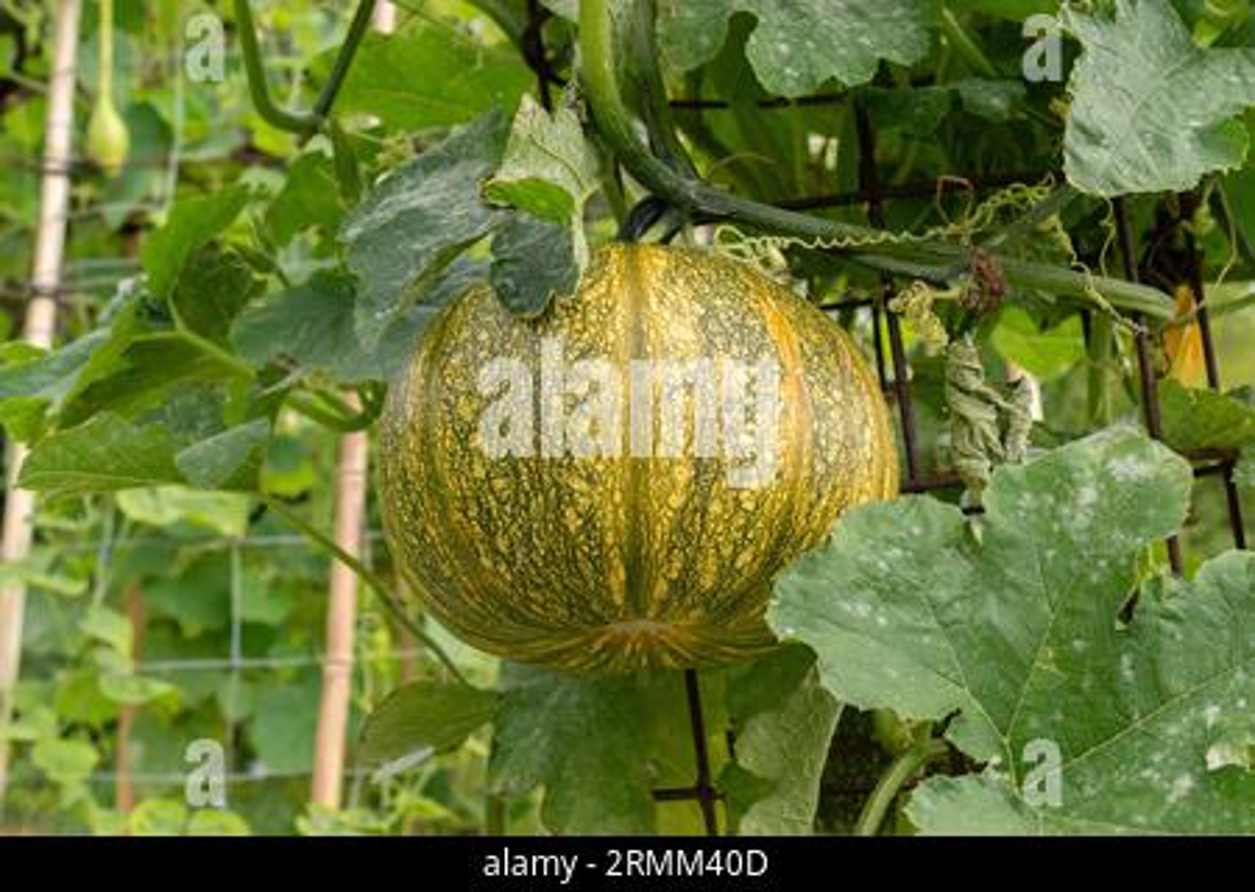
I need to know which is nearer the camera, the pumpkin at (626, 458) or the green leaf at (333, 324). Answer: The pumpkin
is the pumpkin at (626, 458) thinner than 0.5 m across Answer: Yes
Can you tell how far the large green leaf at (575, 751) is from the camera? A rough figure will do. Answer: 1.5 m
